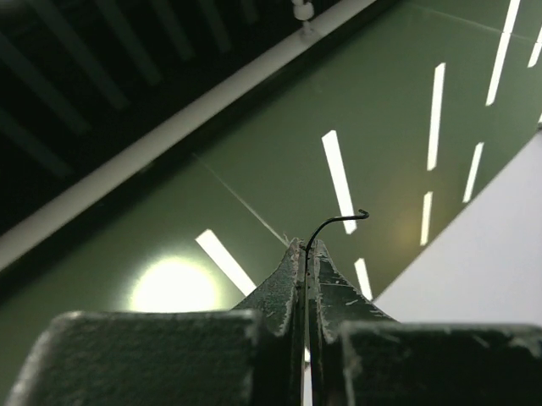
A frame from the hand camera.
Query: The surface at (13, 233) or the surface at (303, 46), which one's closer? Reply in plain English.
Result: The surface at (13, 233) is nearer the lens.
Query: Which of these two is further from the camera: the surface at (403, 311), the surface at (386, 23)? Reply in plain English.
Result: My answer is the surface at (386, 23).
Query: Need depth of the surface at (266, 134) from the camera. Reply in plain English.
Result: Depth: 117.4 cm.
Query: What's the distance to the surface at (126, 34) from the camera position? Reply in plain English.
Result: Depth: 112.2 cm.
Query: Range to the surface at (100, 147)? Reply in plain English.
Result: That's 123.0 cm.
